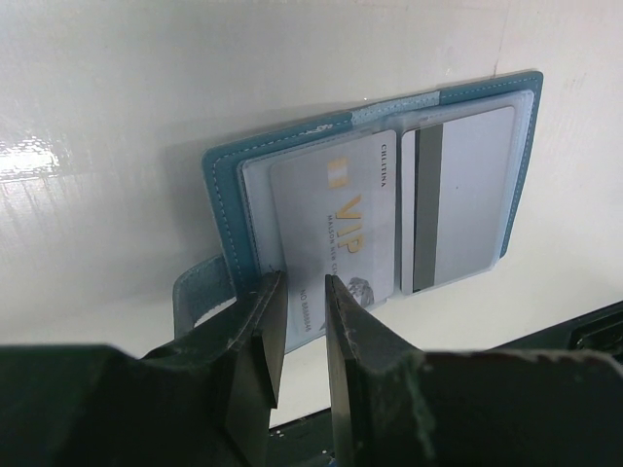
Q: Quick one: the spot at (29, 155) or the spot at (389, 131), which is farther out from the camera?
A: the spot at (389, 131)
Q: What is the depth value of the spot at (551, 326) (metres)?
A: about 0.297 m
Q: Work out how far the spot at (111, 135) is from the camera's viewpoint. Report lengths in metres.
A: about 0.118 m
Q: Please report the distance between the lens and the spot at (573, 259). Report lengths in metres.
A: about 0.259 m
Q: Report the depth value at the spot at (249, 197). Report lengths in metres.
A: about 0.133 m
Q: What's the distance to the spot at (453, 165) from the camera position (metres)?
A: about 0.162 m
